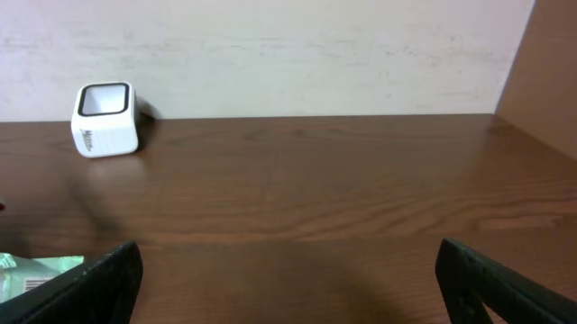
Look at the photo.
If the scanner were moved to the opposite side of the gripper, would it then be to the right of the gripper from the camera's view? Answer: Yes.
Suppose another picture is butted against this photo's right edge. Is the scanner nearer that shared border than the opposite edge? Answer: No.
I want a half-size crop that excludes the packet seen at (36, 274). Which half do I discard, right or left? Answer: Left.
